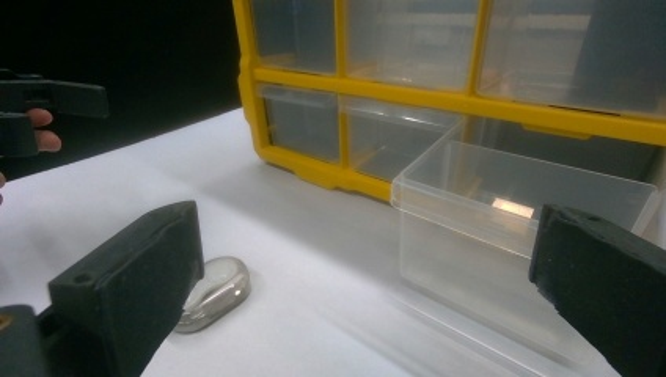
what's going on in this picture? a gripper's dark jaws are over a white table with a small shiny rounded object and a yellow-framed organizer that has a clear drawer pulled out, and some fingers and another dark device show at the left.
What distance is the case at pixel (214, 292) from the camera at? It's roughly 23.4 cm from the lens.
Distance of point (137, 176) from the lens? It's 42.8 cm away.
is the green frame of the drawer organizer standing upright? it's upright, but the frame is yellow
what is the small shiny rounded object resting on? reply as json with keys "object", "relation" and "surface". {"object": "small shiny rounded object", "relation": "on", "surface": "white table"}
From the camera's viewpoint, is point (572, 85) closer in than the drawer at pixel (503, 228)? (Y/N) N
